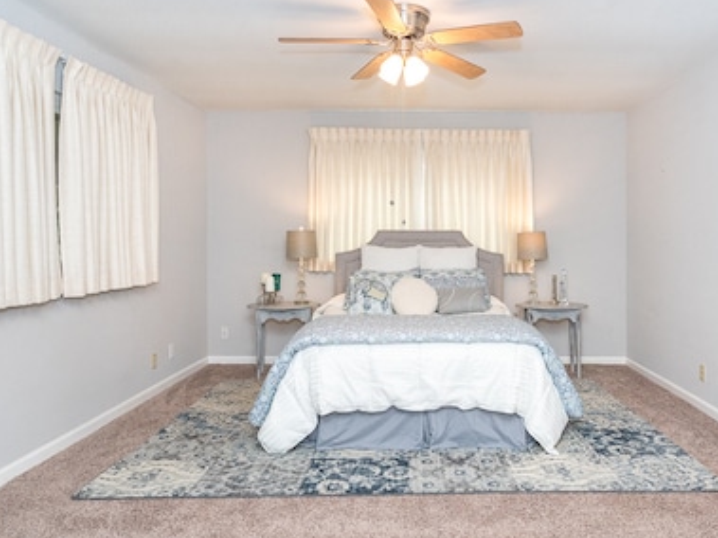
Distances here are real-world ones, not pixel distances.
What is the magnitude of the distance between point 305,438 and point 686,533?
200 centimetres

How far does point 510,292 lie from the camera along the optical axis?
18.5 feet

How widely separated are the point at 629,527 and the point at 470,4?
258cm

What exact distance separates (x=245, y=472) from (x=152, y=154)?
2.56 meters

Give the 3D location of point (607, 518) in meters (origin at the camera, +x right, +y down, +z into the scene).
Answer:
(1.05, 1.05, 2.40)

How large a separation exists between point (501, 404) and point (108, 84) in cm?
315

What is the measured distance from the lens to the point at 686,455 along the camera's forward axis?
307 cm

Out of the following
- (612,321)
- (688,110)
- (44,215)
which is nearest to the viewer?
(44,215)

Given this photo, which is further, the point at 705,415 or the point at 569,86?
the point at 569,86

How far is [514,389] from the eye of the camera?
10.6 feet

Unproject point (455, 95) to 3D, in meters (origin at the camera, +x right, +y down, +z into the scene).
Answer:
(0.83, -1.47, 4.95)

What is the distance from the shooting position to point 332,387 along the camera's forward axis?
3.29 m

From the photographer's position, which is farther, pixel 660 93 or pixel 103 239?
pixel 660 93

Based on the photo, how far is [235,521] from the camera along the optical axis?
2.51 m

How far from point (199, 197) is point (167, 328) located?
1.34m

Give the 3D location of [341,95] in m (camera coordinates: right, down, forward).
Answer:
(-0.13, -1.47, 5.02)

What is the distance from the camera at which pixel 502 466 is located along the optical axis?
118 inches

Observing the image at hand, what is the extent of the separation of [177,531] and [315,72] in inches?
125

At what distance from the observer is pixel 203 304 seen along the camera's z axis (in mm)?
5752

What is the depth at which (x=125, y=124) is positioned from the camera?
4.13 metres

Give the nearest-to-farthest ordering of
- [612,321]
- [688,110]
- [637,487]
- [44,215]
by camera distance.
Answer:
[637,487] → [44,215] → [688,110] → [612,321]

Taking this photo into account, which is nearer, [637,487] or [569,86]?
[637,487]

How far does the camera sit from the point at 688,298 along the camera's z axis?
4.21 meters
